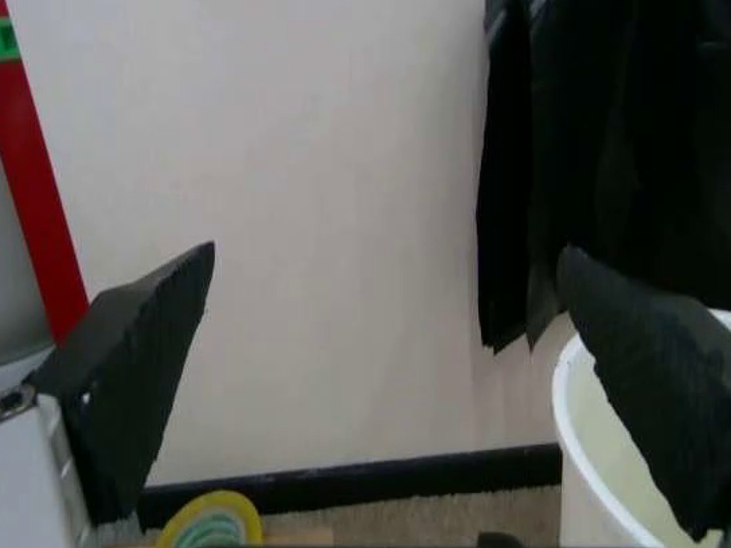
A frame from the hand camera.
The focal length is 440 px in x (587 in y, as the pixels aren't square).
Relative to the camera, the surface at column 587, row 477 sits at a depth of 288mm.
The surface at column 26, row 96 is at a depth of 567mm.
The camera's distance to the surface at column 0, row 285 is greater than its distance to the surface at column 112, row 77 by 274mm.
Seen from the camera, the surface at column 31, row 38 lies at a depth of 420mm.
